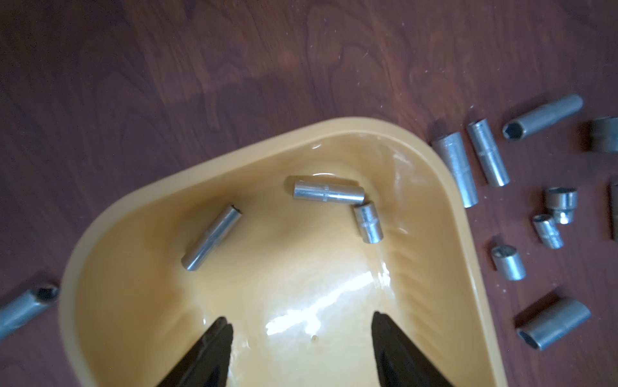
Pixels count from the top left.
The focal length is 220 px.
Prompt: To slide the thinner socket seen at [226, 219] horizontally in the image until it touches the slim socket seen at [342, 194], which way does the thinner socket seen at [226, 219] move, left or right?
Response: right

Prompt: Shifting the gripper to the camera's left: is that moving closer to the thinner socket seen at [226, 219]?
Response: yes

